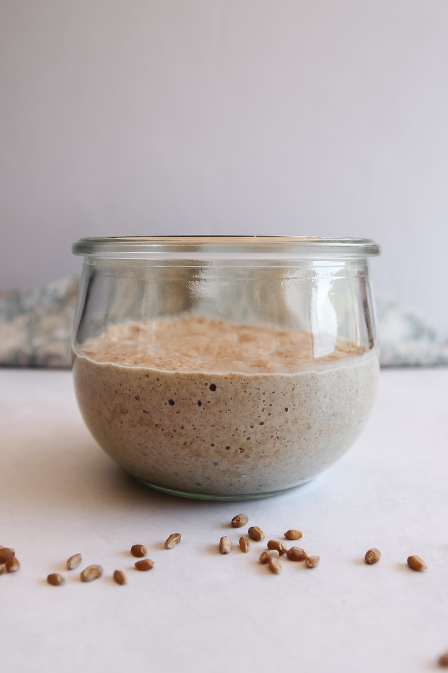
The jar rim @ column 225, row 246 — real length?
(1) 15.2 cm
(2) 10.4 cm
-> 2
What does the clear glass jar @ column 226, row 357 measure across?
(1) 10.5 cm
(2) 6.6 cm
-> 1
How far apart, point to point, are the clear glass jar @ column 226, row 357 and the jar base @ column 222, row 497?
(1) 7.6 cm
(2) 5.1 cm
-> 2
